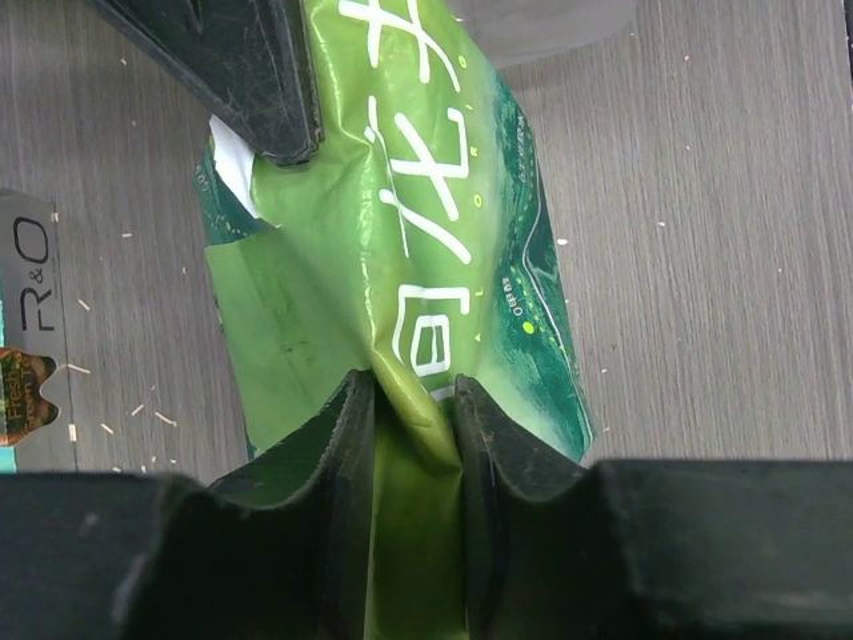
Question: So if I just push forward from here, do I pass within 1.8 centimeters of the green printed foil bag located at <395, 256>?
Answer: nope

